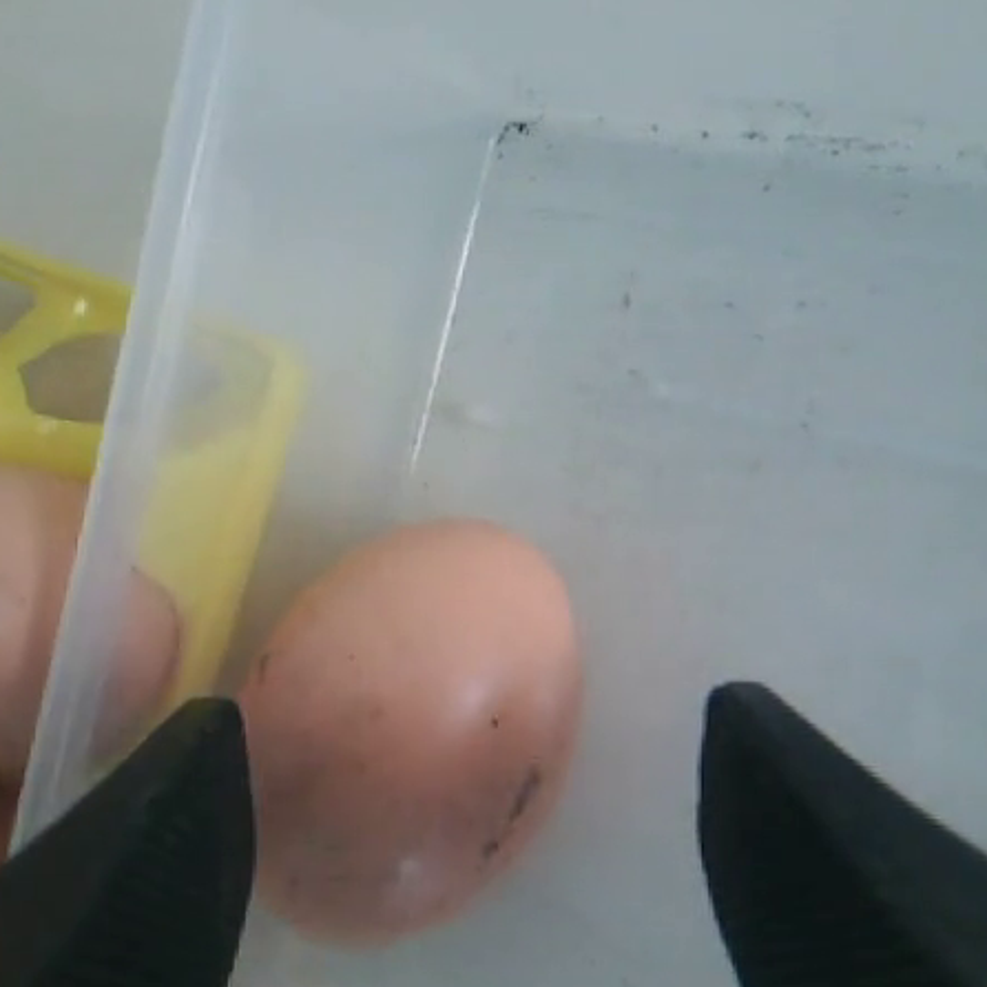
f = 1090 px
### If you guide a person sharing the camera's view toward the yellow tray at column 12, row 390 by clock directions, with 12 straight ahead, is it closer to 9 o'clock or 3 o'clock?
9 o'clock

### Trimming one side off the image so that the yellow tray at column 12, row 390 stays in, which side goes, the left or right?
Right

